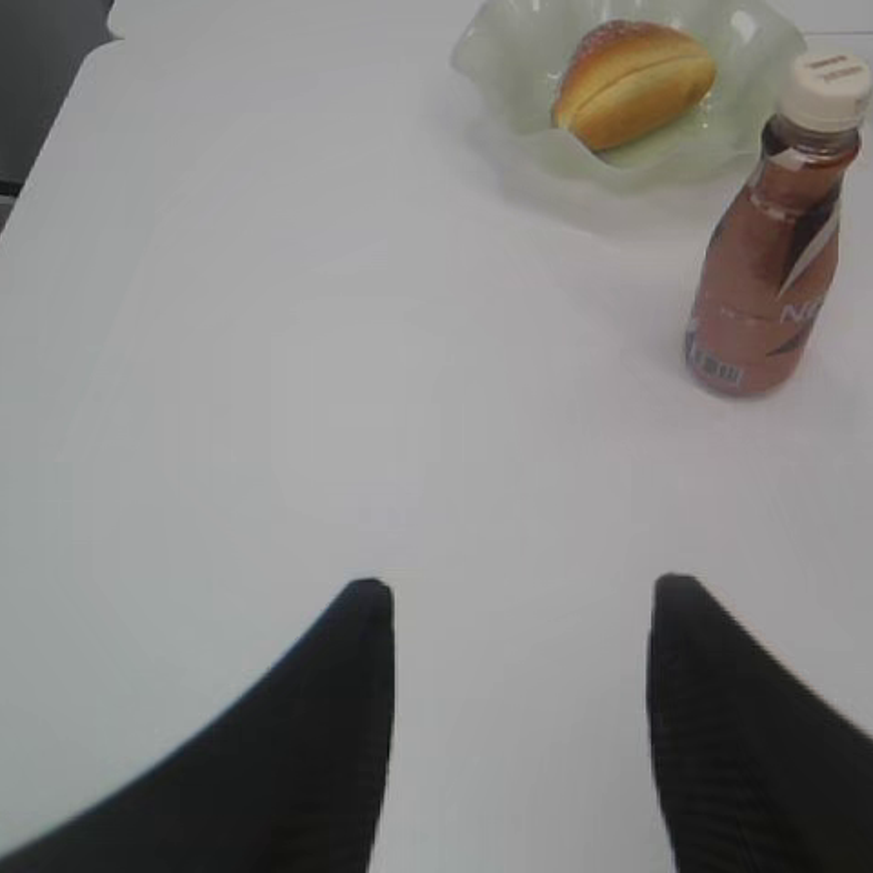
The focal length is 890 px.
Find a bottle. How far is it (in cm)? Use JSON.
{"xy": [772, 255], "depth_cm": 37.0}
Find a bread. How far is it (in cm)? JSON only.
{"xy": [635, 73], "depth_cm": 53.3}
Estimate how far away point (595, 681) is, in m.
0.35
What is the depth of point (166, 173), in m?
0.54
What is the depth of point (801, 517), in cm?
39.6
